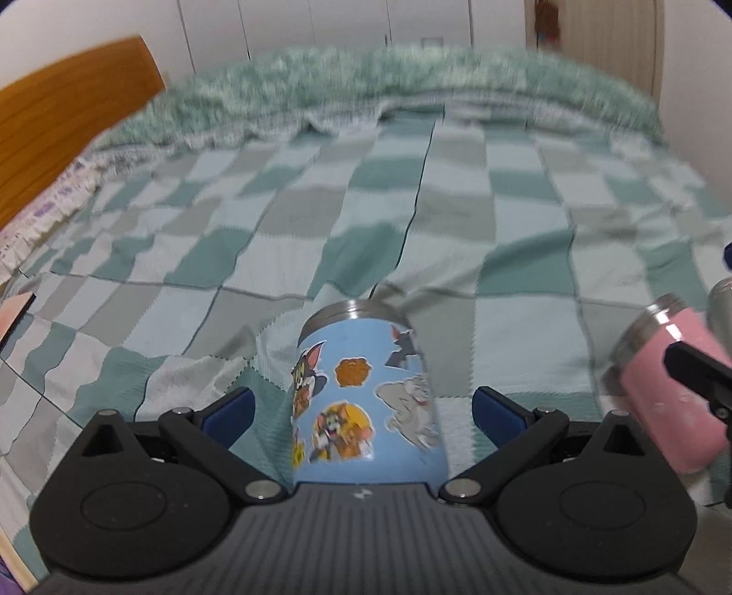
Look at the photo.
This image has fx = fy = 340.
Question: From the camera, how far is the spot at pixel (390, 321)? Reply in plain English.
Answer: Estimated at 19.5 cm.

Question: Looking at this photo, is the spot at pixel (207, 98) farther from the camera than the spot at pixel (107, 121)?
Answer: Nope.

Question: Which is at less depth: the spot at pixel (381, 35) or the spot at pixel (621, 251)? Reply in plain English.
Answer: Should be the spot at pixel (621, 251).

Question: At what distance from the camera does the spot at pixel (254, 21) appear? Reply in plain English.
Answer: Depth: 140.1 cm.

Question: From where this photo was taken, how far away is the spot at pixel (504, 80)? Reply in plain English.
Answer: 59.6 cm, roughly.

